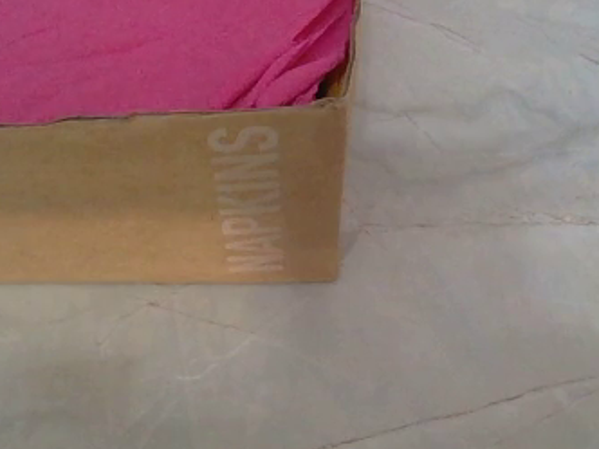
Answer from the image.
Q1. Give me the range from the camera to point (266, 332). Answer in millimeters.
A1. 158 millimeters

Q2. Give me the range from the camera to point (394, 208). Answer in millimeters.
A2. 179 millimeters

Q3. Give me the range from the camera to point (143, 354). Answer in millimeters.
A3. 156 millimeters

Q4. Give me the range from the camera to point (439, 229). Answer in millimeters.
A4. 175 millimeters

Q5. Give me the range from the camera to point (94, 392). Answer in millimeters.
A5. 151 millimeters

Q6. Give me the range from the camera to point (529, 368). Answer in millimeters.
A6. 153 millimeters

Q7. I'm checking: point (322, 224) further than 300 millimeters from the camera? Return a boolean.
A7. False

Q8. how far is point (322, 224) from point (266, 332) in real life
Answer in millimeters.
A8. 30 millimeters

